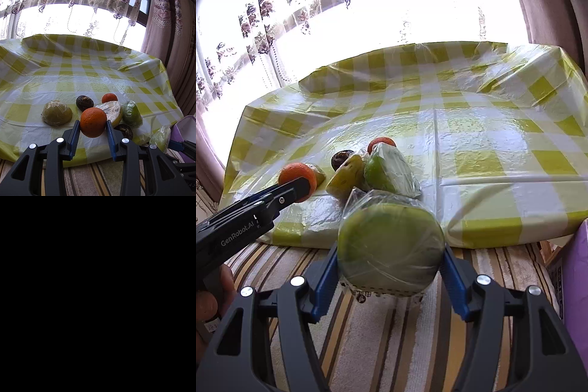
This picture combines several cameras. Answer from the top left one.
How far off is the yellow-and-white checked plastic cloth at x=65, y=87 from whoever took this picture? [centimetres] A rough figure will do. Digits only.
27
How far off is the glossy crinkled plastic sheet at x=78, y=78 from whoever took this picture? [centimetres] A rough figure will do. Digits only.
34
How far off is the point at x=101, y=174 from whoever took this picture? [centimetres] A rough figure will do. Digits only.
11
